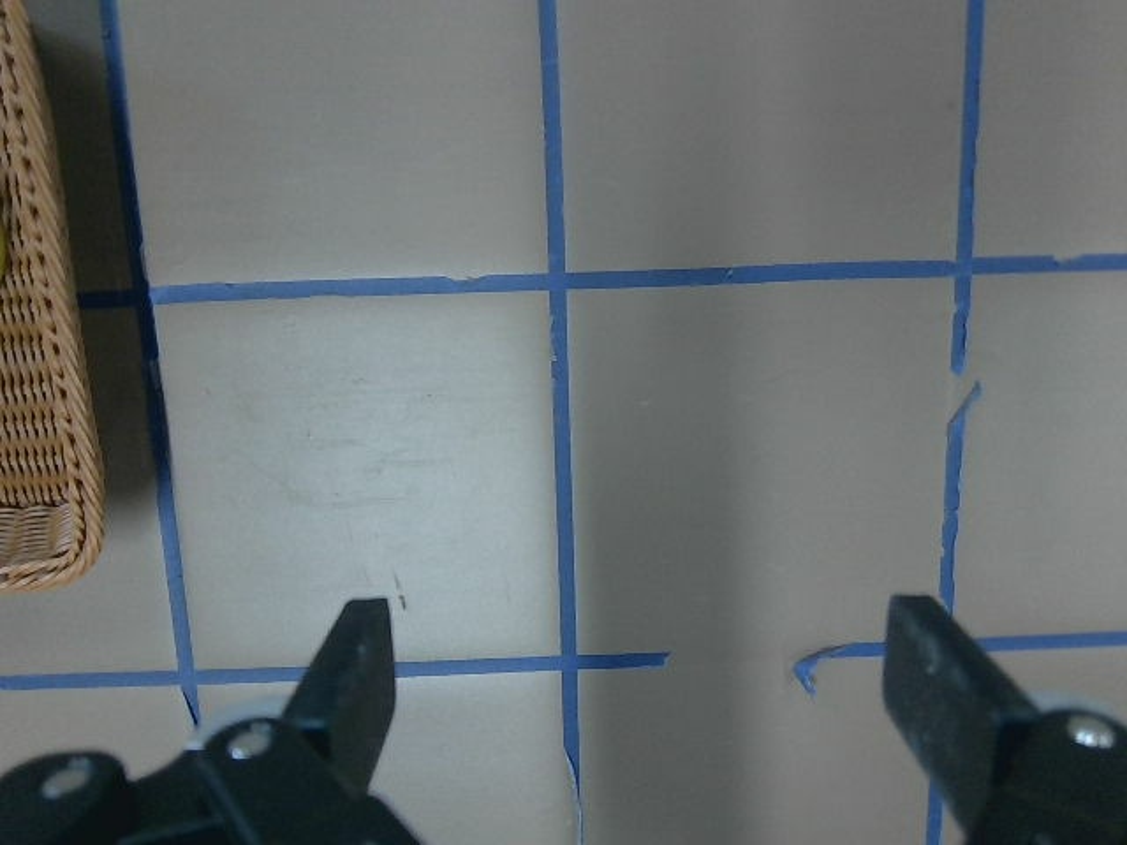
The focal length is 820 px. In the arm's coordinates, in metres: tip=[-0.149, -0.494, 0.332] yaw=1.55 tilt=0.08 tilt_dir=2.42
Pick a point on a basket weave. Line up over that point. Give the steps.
Basket weave: at (53, 493)
Going straight down, the gripper lands at: (582, 404)
Offset right in the picture ~ -0.302 m
Offset up in the picture ~ -0.043 m
Picture right, in the arm's axes = (cos(yaw), sin(yaw)) = (cos(1.55), sin(1.55)) = (0.021, 1.000)
Picture up, in the arm's axes = (-sin(yaw), cos(yaw)) = (-1.000, 0.021)
Move = offset right * picture right + offset up * picture up = -0.302 * (0.021, 1.000) + (-0.043) * (-1.000, 0.021) = (0.037, -0.303) m
New position = tip + move = (-0.149, -0.494) + (0.037, -0.303) = (-0.112, -0.797) m
Length of the move = sqrt(0.037**2 + (-0.303)**2) = 0.305 m
Lined up already (within 0.02 m)? 0.305 >= 0.02, so no
